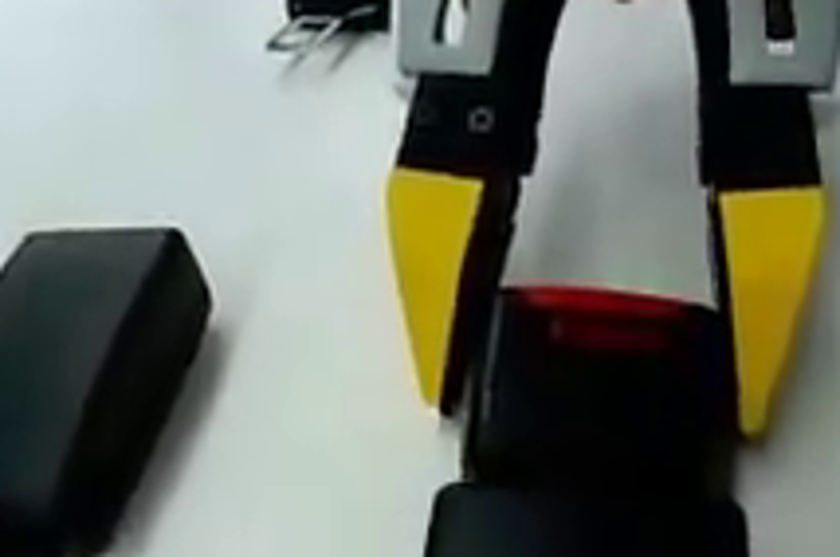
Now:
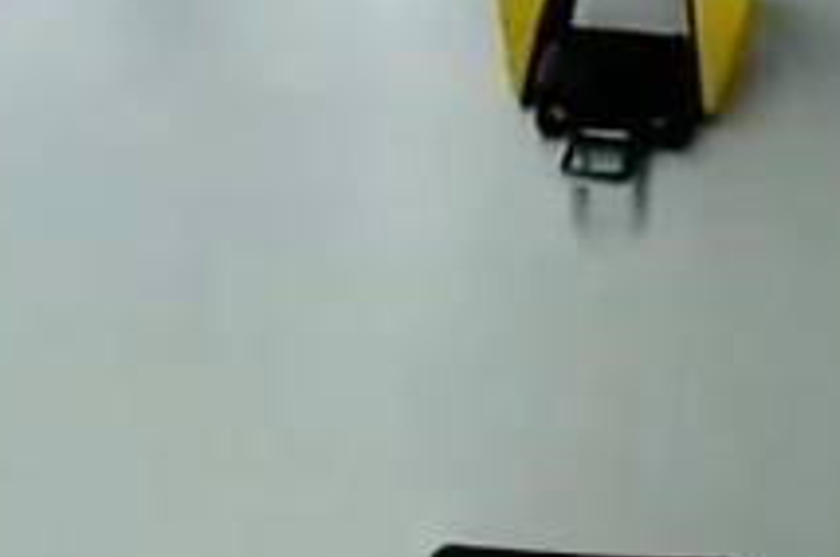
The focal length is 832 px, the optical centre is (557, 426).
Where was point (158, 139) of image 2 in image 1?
[40, 36]
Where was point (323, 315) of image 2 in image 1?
[92, 130]
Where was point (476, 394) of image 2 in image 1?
[160, 166]
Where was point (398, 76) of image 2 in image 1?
out of view
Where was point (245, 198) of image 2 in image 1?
[78, 67]
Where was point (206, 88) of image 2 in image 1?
[86, 1]
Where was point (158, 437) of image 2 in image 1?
out of view
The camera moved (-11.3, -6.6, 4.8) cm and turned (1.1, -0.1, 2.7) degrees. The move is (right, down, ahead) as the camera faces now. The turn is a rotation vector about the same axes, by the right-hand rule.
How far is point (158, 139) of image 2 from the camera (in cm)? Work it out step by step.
Same point in image 1: (40, 36)
Lens distortion: too large to triangulate
Estimated depth ≈ 27.6 cm
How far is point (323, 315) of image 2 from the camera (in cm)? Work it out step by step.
Same point in image 1: (92, 130)
Lens distortion: too large to triangulate
Estimated depth ≈ 20.9 cm
